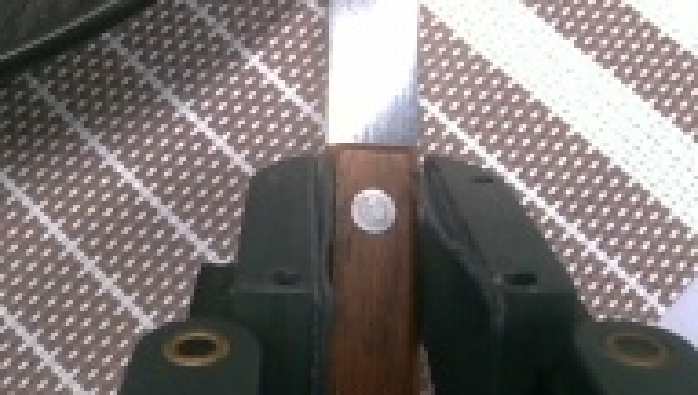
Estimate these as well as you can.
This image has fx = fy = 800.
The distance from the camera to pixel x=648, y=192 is 122 millimeters.
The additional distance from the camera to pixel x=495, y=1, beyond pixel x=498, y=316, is 52 millimeters.
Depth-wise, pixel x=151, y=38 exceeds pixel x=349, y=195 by 23 millimeters.
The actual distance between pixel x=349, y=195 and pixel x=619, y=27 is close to 59 millimeters.
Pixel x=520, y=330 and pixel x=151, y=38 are 74 millimeters apart.
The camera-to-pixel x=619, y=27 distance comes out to 126 millimeters.
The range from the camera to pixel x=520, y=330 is 74 millimeters.
